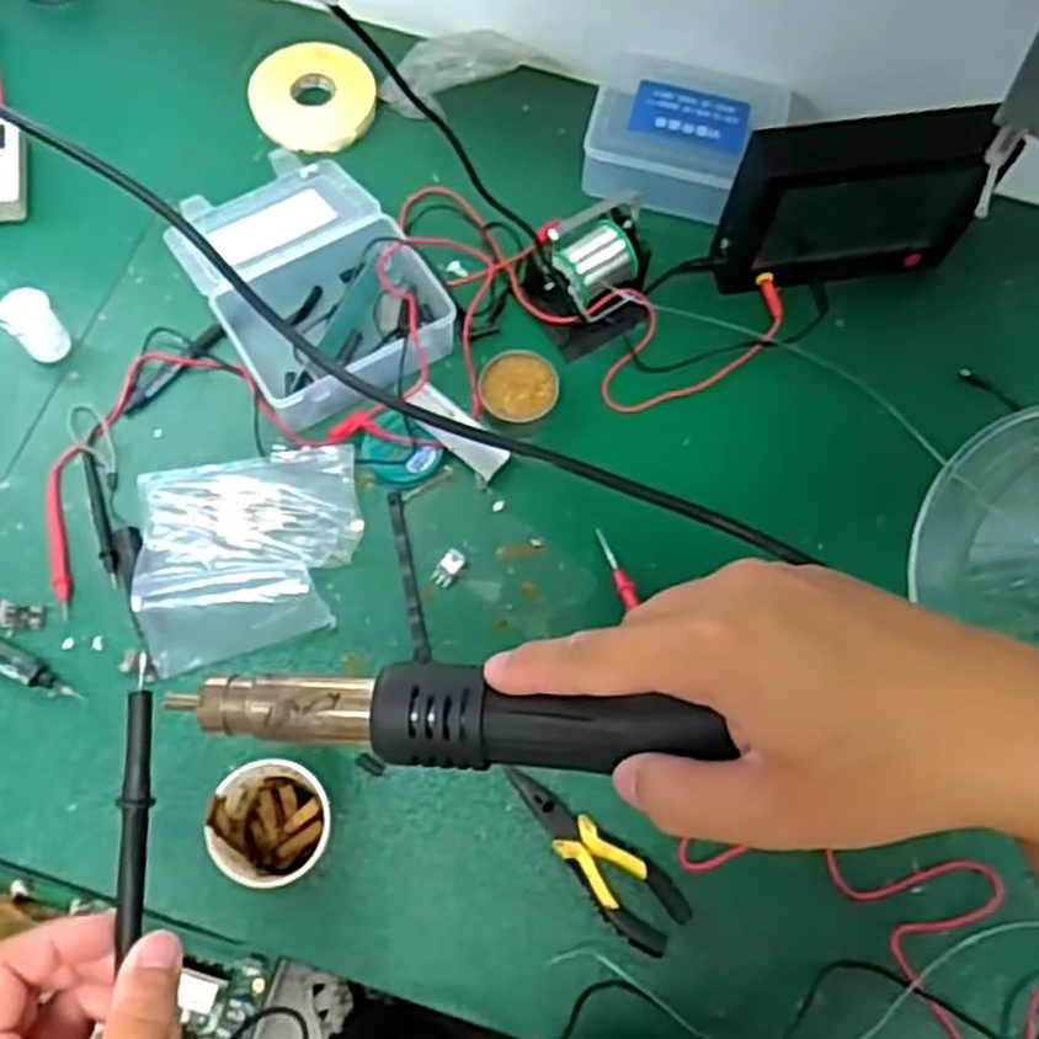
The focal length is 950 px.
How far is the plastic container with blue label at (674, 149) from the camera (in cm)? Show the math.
Endpoints: (604, 82), (785, 124)
Real size ~ 16.4 cm
Size in the image = sqrt((785 - 604)**2 + (124 - 82)**2) = 186 px
Depth = focal length * real size / size in the image = 950 * 16.4 / 186 = 83.8 cm
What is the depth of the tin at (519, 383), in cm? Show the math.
Endpoints: (477, 387), (560, 387)
Real size ~ 6.7 cm
Size in the image = 560 - 477 = 83 px
Depth = focal length * real size / size in the image = 950 * 6.7 / 83 = 76.7 cm
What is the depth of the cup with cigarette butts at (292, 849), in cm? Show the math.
Endpoints: (267, 758), (267, 889)
Real size ~ 8.6 cm
Size in the image = 889 - 758 = 131 px
Depth = focal length * real size / size in the image = 950 * 8.6 / 131 = 62.4 cm
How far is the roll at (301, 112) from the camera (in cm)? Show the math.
Endpoints: (247, 97), (377, 97)
Real size ~ 12.1 cm
Size in the image = 377 - 247 = 130 px
Depth = focal length * real size / size in the image = 950 * 12.1 / 130 = 88.4 cm
